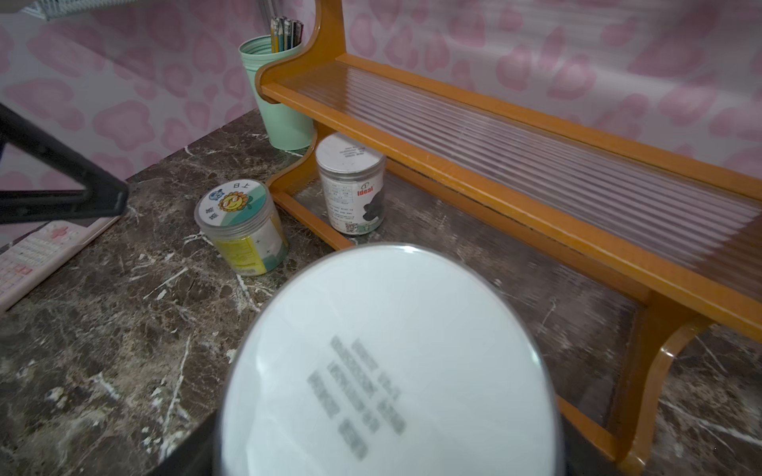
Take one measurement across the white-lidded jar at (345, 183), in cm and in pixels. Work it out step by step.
Physical size ~ 7.5 cm
Edge pixels: (321, 183), (383, 184)
Size in pixels = sqrt((383 - 321)**2 + (184 - 183)**2) = 62 px
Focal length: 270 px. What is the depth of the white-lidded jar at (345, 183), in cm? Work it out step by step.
Distance = focal length * physical size / size in pixels = 270 * 7.5 / 62 = 32.7 cm
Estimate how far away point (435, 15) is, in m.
0.469
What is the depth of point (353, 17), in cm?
55.0
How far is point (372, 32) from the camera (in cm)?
54.7
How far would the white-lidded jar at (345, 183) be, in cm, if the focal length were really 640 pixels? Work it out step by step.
Distance = focal length * physical size / size in pixels = 640 * 7.5 / 62 = 77.4 cm
